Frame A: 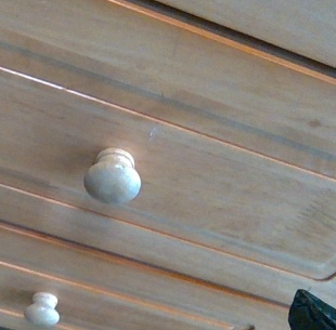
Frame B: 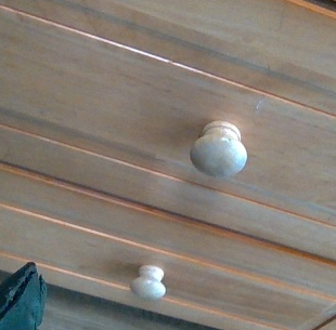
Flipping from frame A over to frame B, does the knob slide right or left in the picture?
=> right
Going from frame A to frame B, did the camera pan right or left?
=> left
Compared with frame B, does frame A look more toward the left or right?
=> right
